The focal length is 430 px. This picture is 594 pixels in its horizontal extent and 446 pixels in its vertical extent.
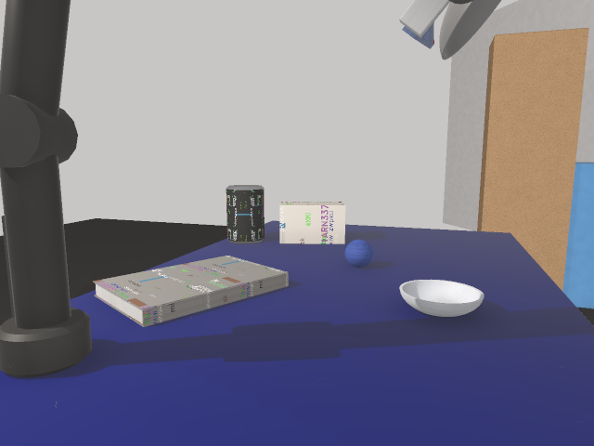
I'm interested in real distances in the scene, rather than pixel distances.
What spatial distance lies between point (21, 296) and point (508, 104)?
2710mm

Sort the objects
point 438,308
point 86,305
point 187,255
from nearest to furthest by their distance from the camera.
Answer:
point 438,308, point 86,305, point 187,255

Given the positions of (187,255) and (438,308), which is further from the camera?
(187,255)

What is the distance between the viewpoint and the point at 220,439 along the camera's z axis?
0.26 meters

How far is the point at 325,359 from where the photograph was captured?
368 mm

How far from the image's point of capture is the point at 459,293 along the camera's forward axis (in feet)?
1.65

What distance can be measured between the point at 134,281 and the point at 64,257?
0.18 metres

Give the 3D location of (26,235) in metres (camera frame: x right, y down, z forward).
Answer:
(-0.206, 0.010, 0.331)

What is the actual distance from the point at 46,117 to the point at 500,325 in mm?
449

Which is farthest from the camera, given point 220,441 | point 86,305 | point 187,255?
point 187,255

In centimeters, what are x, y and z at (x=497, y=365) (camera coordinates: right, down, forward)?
(16.4, 11.7, 35.7)

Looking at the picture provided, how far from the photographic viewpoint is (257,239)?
33.29 inches

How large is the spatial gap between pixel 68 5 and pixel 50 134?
98mm

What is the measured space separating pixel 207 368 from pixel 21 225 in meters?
0.18

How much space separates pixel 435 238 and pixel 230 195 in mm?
429

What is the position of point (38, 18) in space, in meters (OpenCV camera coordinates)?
(-0.184, -0.146, 0.310)

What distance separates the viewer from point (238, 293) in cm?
51.5

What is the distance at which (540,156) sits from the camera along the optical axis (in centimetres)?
250.1

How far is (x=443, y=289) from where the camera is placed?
0.52 m

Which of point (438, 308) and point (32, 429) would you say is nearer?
point (32, 429)

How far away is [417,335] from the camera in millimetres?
416

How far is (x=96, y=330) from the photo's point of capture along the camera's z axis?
0.43 metres
